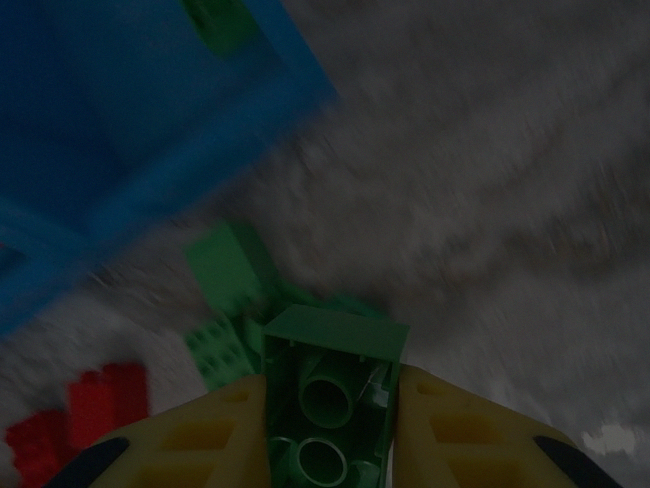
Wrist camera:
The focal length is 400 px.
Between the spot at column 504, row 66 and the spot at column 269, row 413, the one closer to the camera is the spot at column 269, row 413.
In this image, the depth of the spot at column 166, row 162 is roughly 18.7 cm.
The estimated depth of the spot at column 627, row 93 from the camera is 18.7 cm.
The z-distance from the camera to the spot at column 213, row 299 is 20.6 cm.
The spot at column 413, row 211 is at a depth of 21.2 cm.
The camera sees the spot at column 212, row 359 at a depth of 21.9 cm.
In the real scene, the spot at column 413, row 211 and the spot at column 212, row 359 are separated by 13.6 cm, point to point.
